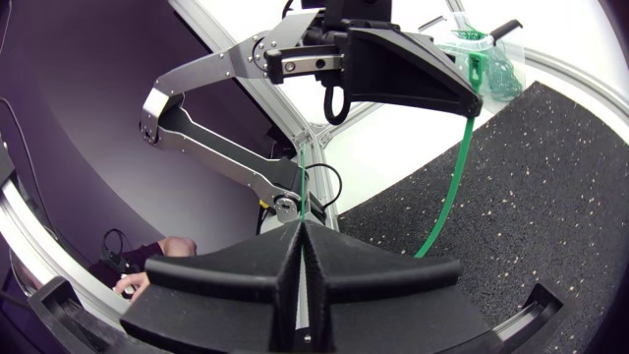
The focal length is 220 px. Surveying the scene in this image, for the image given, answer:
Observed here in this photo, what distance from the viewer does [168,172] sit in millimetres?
1337

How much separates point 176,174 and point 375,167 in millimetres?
1396

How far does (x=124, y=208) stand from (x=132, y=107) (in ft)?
2.435

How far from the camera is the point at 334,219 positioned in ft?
1.409

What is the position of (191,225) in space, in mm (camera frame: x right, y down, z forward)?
(-759, 398, 1314)

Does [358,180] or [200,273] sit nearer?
[200,273]

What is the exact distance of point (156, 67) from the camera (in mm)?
1562

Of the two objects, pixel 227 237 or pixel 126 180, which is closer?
pixel 126 180

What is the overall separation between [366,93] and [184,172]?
162.3 centimetres

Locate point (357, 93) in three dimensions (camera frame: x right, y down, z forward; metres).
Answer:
(0.033, -0.046, 0.134)

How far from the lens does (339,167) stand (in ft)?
1.921

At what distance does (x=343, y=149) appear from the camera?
0.633 metres

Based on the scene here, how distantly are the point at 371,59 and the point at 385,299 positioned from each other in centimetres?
12.3

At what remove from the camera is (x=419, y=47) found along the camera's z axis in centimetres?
10.7

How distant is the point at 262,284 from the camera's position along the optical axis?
0.038 m

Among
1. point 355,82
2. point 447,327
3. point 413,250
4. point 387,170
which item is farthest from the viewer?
point 387,170

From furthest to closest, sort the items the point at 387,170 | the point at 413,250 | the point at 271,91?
the point at 271,91
the point at 387,170
the point at 413,250

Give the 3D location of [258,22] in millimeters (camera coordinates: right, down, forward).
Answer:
(-141, -437, 568)

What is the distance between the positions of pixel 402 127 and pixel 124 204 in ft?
4.628

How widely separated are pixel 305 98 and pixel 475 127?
0.514 meters

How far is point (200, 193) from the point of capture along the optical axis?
1514 millimetres

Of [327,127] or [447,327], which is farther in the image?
[327,127]

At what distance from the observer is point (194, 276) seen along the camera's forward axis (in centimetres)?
3.6
